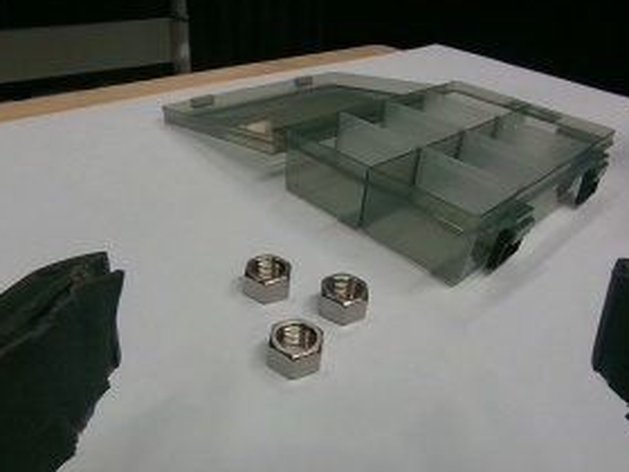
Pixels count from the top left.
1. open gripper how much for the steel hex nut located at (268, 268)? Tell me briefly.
roughly 2.0 cm
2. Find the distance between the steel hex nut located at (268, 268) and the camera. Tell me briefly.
Approximately 23.2 cm.
